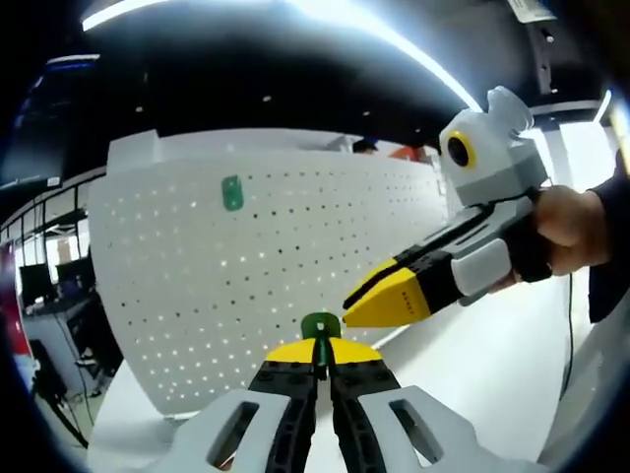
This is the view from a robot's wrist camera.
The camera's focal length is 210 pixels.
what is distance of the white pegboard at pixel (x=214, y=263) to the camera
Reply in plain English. 23.3 centimeters from the camera.
